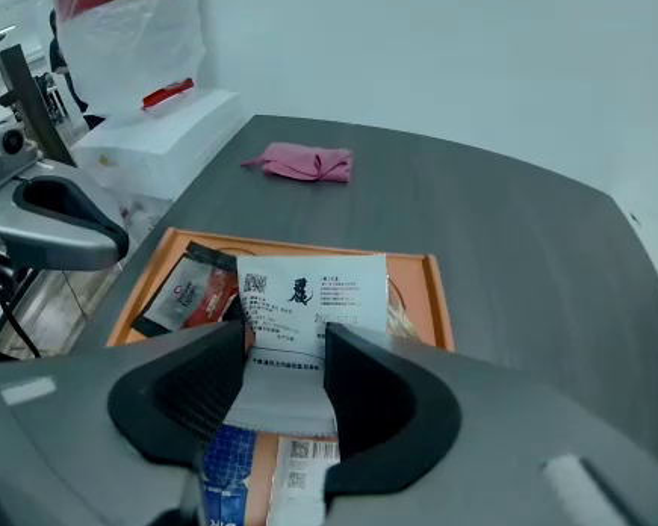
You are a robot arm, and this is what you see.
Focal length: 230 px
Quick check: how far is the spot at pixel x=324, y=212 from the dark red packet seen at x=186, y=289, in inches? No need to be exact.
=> Straight line: 8 in.
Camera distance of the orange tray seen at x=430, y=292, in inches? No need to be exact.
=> About 7 in.
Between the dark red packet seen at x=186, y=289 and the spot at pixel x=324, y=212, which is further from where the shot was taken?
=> Probably the spot at pixel x=324, y=212.
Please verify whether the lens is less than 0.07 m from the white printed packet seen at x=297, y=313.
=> No.
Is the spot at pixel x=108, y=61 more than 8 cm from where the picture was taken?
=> Yes.
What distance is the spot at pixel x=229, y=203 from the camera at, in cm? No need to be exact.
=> 31 cm from the camera.
